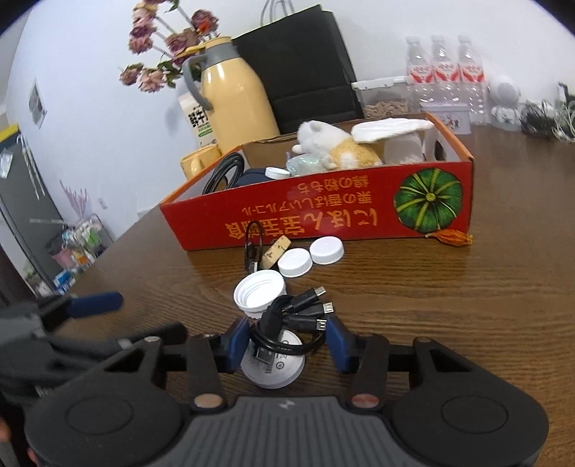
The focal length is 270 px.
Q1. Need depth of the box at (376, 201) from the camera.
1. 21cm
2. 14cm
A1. 1.

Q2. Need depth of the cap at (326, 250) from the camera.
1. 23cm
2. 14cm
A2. 1.

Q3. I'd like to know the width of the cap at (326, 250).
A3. 3cm

